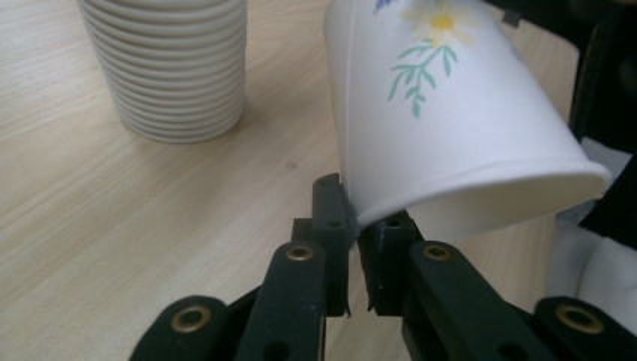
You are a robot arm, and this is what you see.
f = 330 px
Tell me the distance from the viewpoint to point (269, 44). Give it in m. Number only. 0.257
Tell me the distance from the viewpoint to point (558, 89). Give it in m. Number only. 0.317
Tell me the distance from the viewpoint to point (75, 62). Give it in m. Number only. 0.201
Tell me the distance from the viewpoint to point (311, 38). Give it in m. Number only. 0.276
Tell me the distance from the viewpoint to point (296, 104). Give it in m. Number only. 0.221
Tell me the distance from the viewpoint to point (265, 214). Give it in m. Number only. 0.166
